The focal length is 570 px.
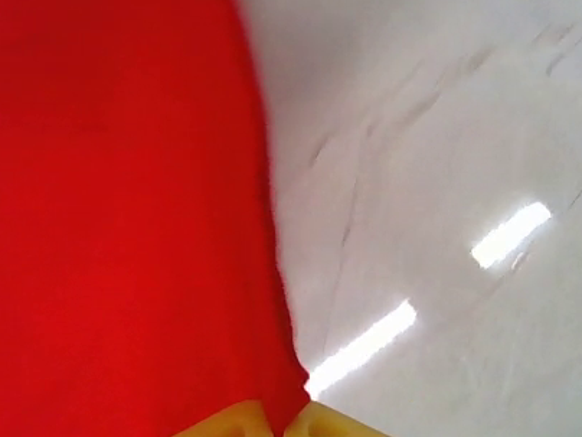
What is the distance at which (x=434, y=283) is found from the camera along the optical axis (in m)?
0.17

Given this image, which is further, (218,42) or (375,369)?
(375,369)

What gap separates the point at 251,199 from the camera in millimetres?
161

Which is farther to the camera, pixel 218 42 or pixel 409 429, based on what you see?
pixel 409 429

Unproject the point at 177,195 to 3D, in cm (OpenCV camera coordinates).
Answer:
(-3.2, -0.7, 15.9)

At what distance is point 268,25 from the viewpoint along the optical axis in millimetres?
154

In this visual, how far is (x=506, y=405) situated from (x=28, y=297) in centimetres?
15.4

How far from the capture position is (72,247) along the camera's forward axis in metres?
0.16

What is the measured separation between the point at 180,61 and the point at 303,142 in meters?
0.04

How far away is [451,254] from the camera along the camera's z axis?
0.17 meters

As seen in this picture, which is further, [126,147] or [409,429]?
[409,429]

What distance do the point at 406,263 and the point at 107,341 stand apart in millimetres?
94

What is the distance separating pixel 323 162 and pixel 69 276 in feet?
0.27

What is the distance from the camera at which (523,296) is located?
6.81 inches

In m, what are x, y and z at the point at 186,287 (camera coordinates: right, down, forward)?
(-0.031, 0.020, 0.166)

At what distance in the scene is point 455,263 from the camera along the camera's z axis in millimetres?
171

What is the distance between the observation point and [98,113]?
0.15 meters

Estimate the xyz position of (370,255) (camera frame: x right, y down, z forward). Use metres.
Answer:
(0.024, 0.011, 0.171)

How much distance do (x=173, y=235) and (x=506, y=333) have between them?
0.11 m

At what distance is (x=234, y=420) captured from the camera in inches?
3.23

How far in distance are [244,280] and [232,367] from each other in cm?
2.7
